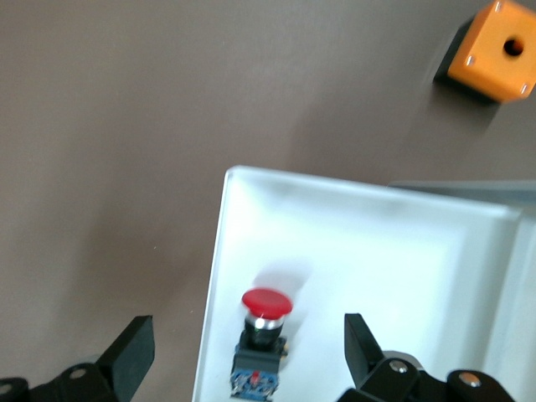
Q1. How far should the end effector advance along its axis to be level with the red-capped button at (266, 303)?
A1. 7.3 centimeters more.

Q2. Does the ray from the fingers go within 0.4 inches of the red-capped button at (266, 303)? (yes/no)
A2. no

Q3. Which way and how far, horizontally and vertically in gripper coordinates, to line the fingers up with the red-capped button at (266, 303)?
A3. You'd move 0.9 centimeters right and 2.4 centimeters down.

